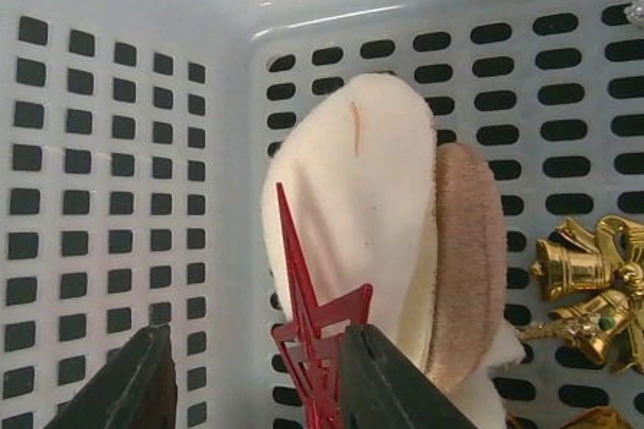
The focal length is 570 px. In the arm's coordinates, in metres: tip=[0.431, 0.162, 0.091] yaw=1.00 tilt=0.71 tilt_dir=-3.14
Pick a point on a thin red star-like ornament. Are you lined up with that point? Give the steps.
Thin red star-like ornament: pixel (309, 340)
Spot straight below the gripper: (322, 324)
Offset right in the image: about -0.005 m
Offset up in the image: about -0.005 m
Image right, in the arm's axes = (cos(yaw), sin(yaw)) = (cos(1.00), sin(1.00)) = (0.540, 0.841)
Image up, in the arm's axes = (-sin(yaw), cos(yaw)) = (-0.841, 0.540)
Move = offset right * image right + offset up * image up = -0.005 * (0.540, 0.841) + (-0.005) * (-0.841, 0.540) = (0.002, -0.007) m
Target = tip + move = (0.431, 0.162) + (0.002, -0.007) = (0.433, 0.155) m
Length of the move = sqrt(0.002^2 + (-0.007)^2) = 0.007 m
Lined up (within 0.02 m)? 0.007 < 0.02, so yes
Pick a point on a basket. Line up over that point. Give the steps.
Basket: pixel (113, 0)
Spot straight below the gripper: (322, 324)
Offset right in the image: about -0.053 m
Offset up in the image: about 0.082 m
Image right, in the arm's axes = (cos(yaw), sin(yaw)) = (cos(1.00), sin(1.00)) = (0.540, 0.841)
Image up, in the arm's axes = (-sin(yaw), cos(yaw)) = (-0.841, 0.540)
Move = offset right * image right + offset up * image up = -0.053 * (0.540, 0.841) + 0.082 * (-0.841, 0.540) = (-0.098, 0.000) m
Target = tip + move = (0.431, 0.162) + (-0.098, 0.000) = (0.333, 0.162) m
Length of the move = sqrt((-0.098)^2 + 0.000^2) = 0.098 m
Lined up to begin with (within 0.02 m)? 0.098 >= 0.02, so no
